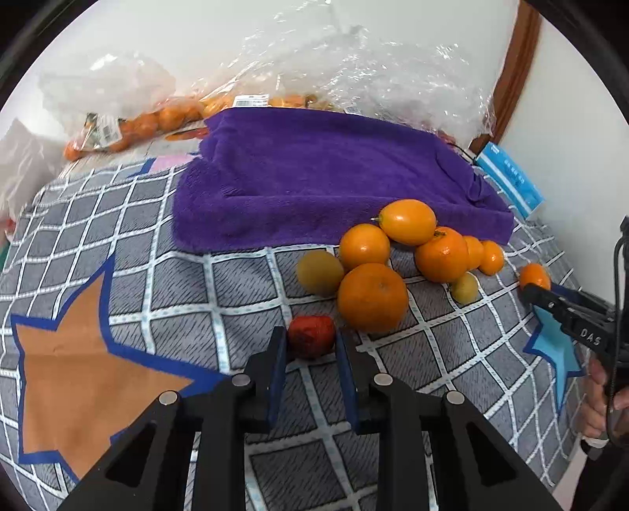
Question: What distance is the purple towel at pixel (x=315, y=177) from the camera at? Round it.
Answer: approximately 9 in

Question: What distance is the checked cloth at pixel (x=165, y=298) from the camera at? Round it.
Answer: approximately 5 in

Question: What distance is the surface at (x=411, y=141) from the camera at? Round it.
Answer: approximately 12 in

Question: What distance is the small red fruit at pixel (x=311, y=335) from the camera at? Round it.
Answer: approximately 4 in

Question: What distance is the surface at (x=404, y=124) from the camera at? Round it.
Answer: approximately 13 in

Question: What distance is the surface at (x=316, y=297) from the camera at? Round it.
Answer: approximately 6 in

